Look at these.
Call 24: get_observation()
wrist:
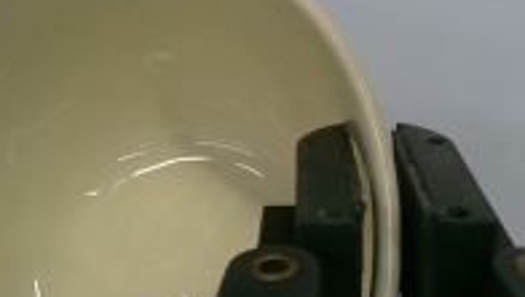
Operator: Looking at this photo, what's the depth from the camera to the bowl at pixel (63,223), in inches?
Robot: roughly 7.3 in
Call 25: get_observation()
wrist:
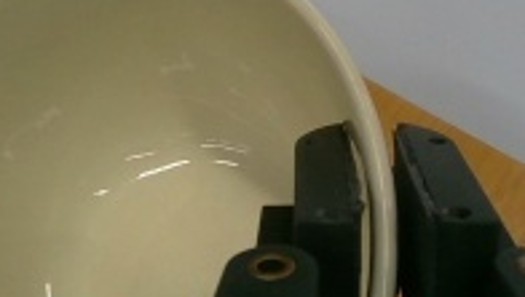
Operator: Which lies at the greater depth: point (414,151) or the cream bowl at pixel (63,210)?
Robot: the cream bowl at pixel (63,210)
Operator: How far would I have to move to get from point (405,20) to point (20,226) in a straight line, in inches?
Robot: roughly 5.6 in
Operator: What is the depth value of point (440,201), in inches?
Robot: roughly 3.0 in
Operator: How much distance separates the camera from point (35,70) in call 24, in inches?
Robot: roughly 7.0 in
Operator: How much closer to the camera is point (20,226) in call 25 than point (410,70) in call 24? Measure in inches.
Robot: 2.6 in
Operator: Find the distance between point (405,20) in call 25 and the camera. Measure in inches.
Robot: roughly 7.9 in
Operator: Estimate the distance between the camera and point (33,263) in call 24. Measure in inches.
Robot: roughly 7.2 in
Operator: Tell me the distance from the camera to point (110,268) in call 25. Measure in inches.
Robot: roughly 7.1 in
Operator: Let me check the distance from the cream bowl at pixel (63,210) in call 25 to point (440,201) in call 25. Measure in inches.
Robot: roughly 5.4 in
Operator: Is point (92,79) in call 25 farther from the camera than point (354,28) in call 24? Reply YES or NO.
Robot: NO
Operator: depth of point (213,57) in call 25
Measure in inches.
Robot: roughly 6.6 in
